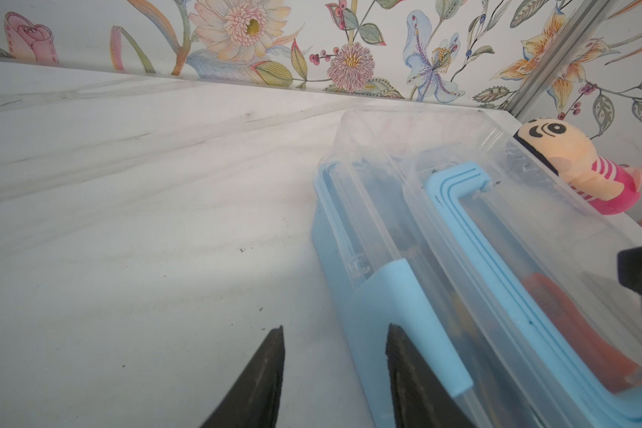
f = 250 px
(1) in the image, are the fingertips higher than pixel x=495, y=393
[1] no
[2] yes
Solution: [2]
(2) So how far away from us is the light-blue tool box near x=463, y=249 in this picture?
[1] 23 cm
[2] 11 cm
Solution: [2]
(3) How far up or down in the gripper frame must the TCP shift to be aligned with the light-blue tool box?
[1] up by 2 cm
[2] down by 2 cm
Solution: [1]
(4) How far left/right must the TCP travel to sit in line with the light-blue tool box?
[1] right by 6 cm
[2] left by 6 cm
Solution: [1]
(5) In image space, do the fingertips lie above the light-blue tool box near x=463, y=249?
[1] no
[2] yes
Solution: [1]
